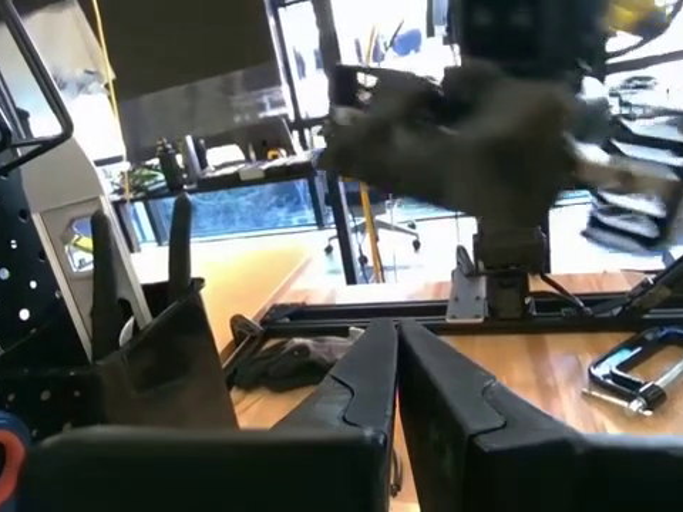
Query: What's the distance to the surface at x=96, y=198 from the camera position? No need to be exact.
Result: 26 centimetres
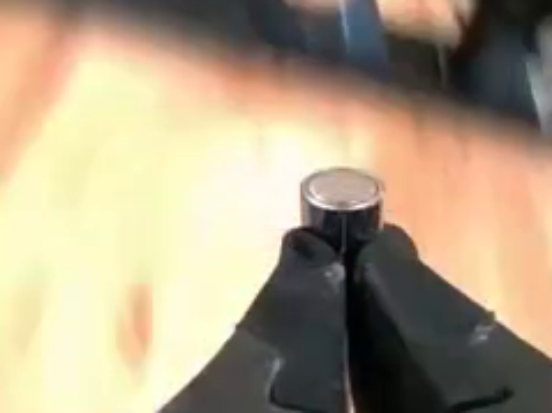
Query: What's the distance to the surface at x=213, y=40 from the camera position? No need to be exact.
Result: 46 centimetres
